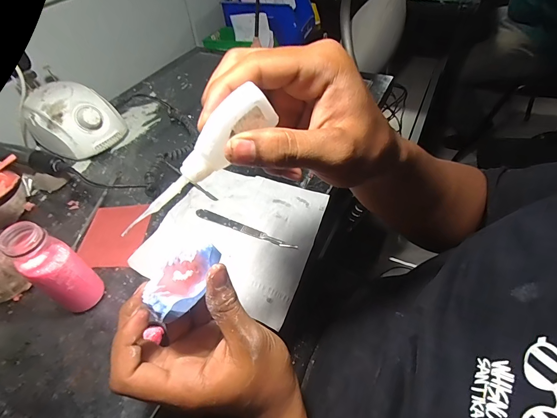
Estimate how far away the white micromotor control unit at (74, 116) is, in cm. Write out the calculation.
Edge pixels: (24, 120), (125, 121)
Physical span ≈ 15.9 cm
Apparent span = √((125 − 24)² + (121 − 120)²) = 101 px
Focal length ≈ 310 px
Depth = focal length × physical span / apparent span = 310 × 15.9 / 101 = 48.8 cm
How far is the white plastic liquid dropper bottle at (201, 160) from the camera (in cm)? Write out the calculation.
Edge pixels: (121, 235), (273, 109)
Physical span ≈ 11.5 cm
Apparent span = √((273 − 121)² + (235 − 109)²) = 197 px
Depth = focal length × physical span / apparent span = 310 × 11.5 / 197 = 18.1 cm
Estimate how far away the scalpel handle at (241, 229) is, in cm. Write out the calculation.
Edge pixels: (195, 211), (298, 247)
Physical span ≈ 13.2 cm
Apparent span = √((298 − 195)² + (247 − 211)²) = 109 px
Depth = focal length × physical span / apparent span = 310 × 13.2 / 109 = 37.5 cm
